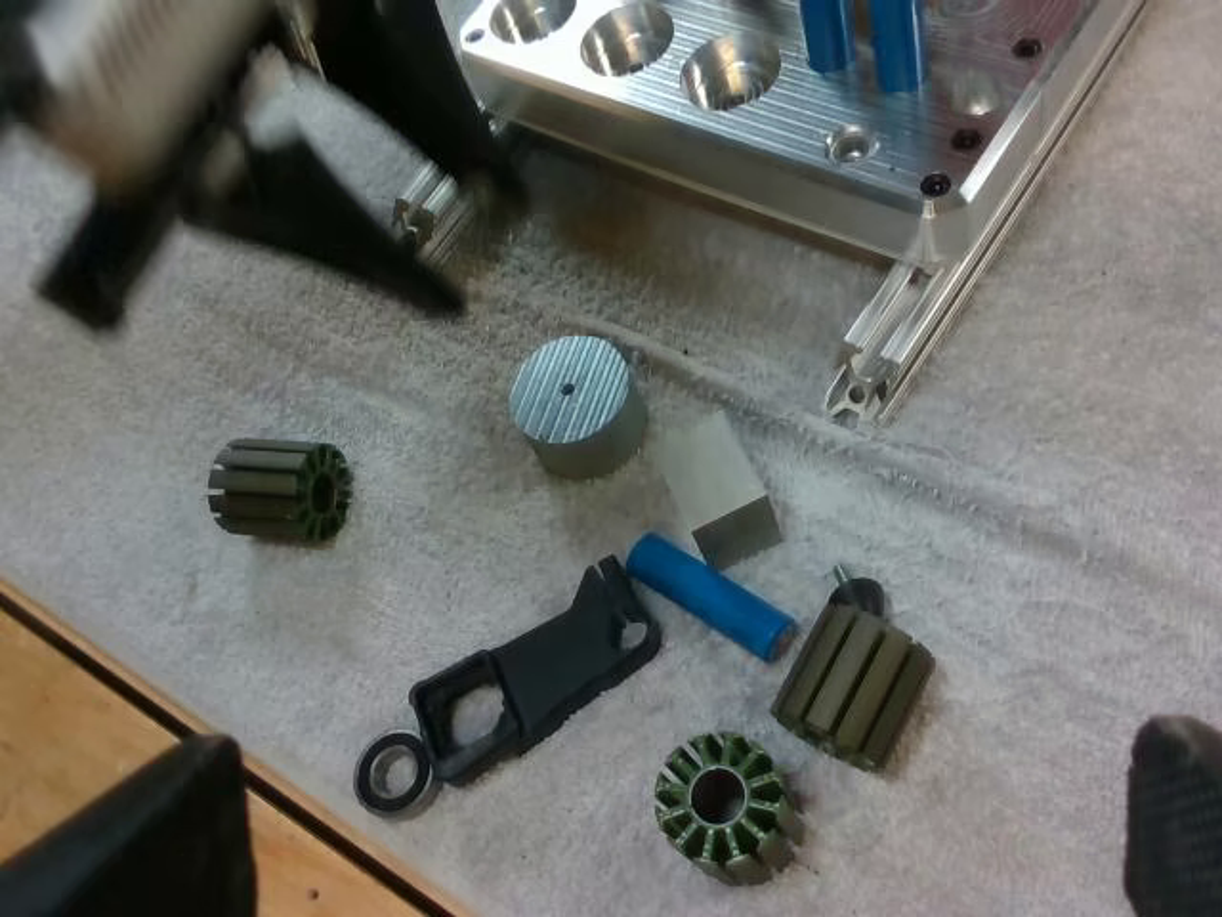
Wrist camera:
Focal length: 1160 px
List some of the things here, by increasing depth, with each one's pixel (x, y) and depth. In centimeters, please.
green slotted motor rotor: [720, 799], 35.6 cm
gray rectangular block: [730, 514], 39.8 cm
blue cylinder: [688, 581], 41.6 cm
black plastic bracket: [558, 667], 41.6 cm
black ring: [409, 742], 42.5 cm
silver metal cylinder: [577, 404], 44.7 cm
green slotted motor rotor: [300, 491], 45.8 cm
metal plate with holes: [722, 100], 46.6 cm

